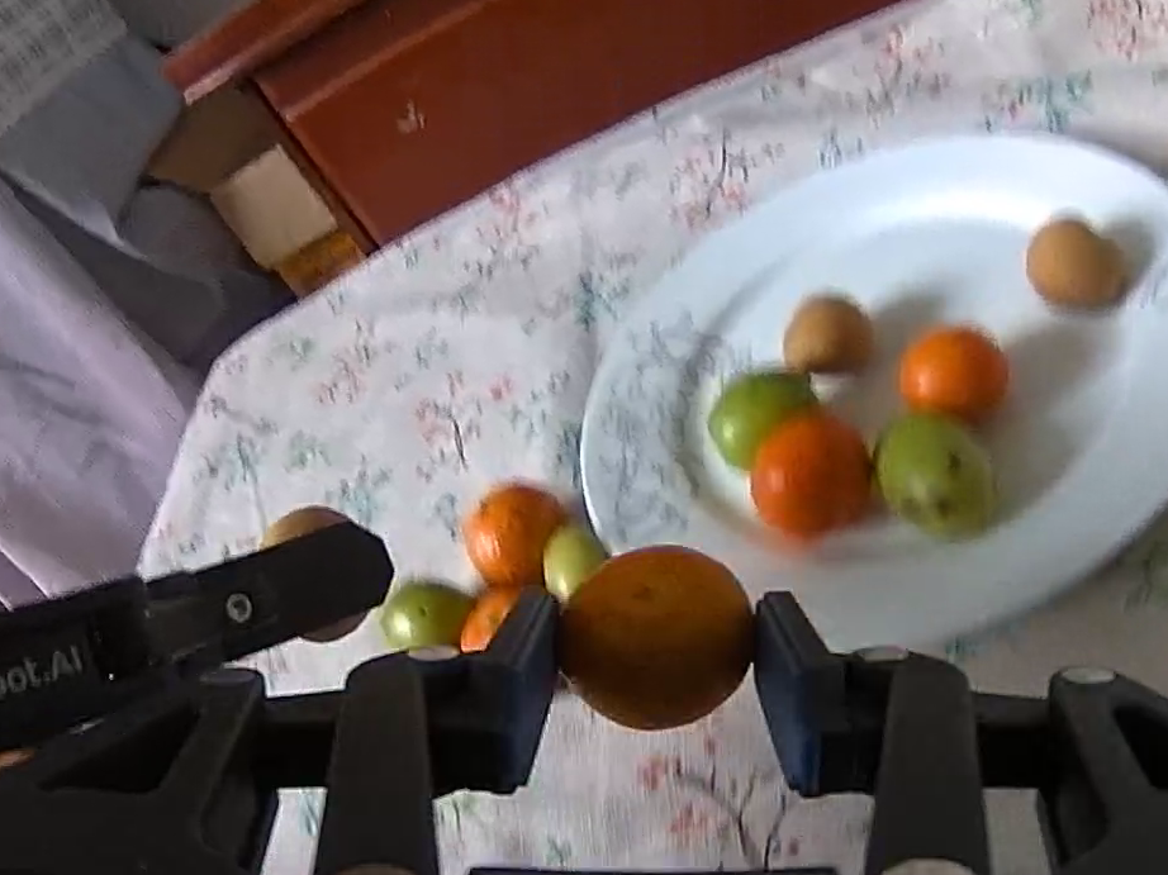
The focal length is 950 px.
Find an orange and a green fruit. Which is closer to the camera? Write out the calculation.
Orange: pixel (659, 633), depth ≈ 13.4 cm
Green fruit: pixel (933, 474), depth ≈ 21.9 cm
Depths: 13.4 < 21.9
Closer: orange
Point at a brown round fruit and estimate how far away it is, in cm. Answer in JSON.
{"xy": [1074, 267], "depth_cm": 24.5}
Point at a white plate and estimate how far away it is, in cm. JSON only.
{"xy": [1116, 399], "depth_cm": 23.0}
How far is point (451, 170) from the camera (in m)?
0.471
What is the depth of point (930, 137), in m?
0.332
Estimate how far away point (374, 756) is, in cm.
7.5
